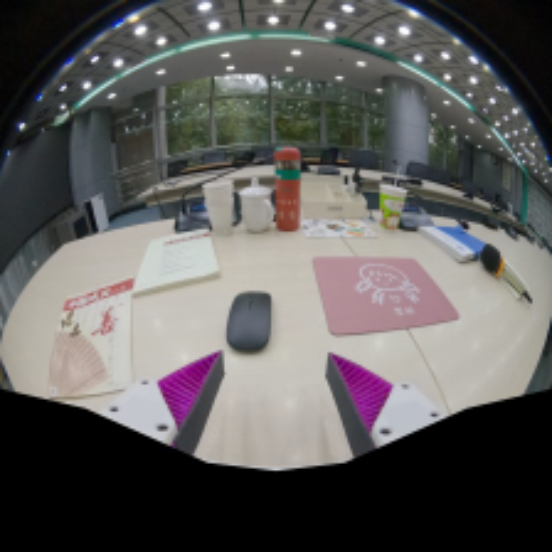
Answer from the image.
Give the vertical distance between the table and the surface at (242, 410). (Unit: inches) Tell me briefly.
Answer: Its height is 0.0 inches.
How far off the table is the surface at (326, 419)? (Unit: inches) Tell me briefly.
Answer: It's 0.0 inches up.
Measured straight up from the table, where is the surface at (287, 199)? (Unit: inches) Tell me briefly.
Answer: It's 3.5 inches up.
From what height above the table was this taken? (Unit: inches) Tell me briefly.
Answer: The camera is at 8.8 inches.
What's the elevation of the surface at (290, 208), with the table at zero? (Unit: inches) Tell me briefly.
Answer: It's 2.6 inches up.
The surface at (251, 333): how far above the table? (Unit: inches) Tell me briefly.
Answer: It's 0.8 inches up.
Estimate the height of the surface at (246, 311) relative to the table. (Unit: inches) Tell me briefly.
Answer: It's 0.9 inches up.
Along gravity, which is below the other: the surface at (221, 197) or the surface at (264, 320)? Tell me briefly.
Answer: It's the surface at (264, 320).
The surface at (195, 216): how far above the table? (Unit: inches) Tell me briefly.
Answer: It's 1.4 inches up.
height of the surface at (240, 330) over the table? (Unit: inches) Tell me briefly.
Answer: Its height is 0.8 inches.
